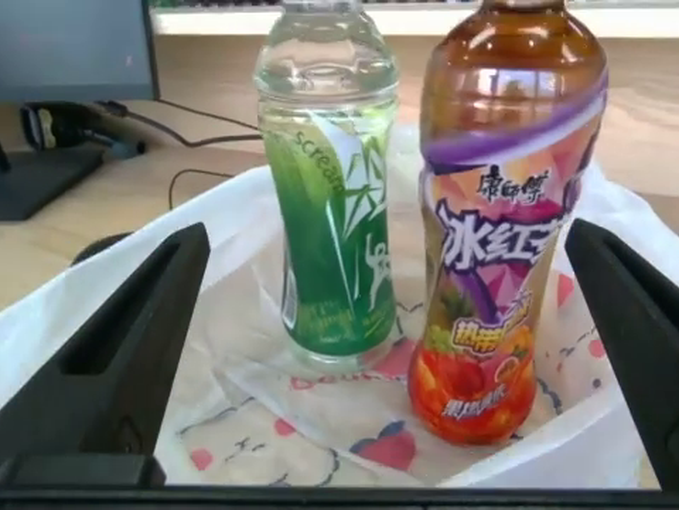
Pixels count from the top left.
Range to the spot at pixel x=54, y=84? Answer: approx. 47.5cm
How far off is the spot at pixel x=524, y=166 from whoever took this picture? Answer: approx. 14.5cm
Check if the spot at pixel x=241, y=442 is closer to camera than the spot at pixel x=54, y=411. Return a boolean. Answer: false
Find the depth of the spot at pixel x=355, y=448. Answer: approx. 23.5cm
